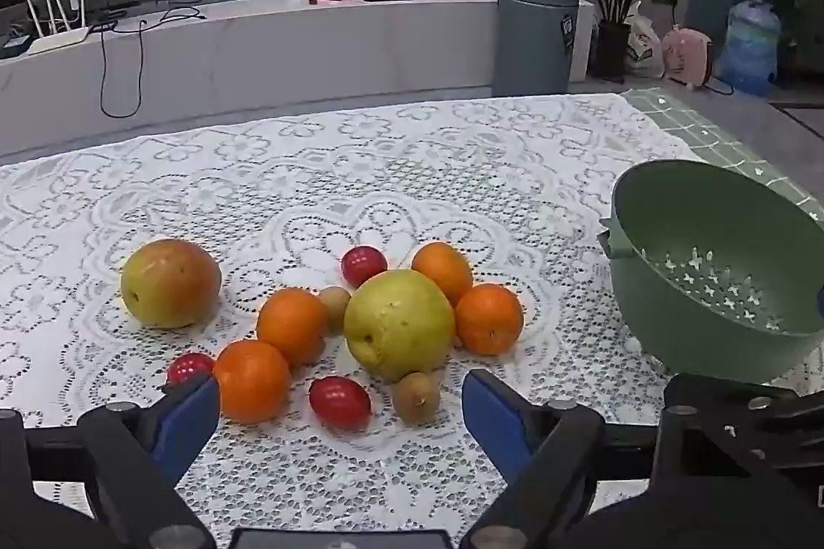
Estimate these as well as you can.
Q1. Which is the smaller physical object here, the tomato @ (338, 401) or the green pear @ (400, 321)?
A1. The tomato.

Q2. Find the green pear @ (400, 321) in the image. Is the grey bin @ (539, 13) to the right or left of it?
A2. Right.

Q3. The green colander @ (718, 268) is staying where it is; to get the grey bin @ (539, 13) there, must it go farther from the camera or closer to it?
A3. Closer.

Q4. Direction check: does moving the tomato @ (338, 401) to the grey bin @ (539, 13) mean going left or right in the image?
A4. Right.

